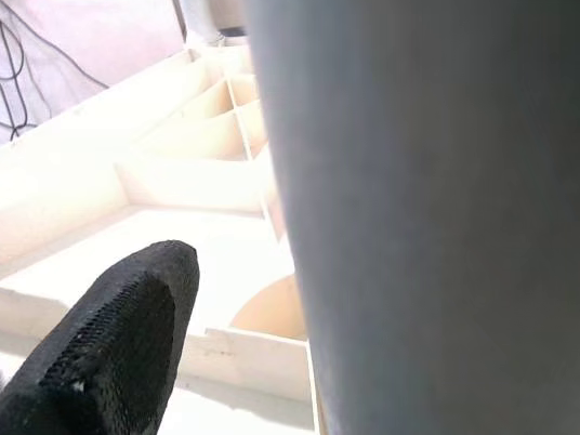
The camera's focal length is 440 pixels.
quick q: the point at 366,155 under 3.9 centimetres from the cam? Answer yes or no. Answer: no
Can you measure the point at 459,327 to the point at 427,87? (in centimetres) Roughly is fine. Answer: 4 centimetres
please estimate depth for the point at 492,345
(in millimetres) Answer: 60 millimetres
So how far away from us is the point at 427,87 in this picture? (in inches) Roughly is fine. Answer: 3 inches
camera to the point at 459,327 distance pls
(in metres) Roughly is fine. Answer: 0.06 metres
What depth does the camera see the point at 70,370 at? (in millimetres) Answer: 62 millimetres
